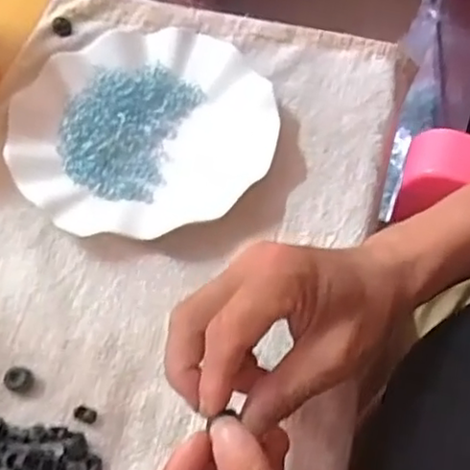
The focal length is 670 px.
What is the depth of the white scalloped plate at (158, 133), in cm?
48.4
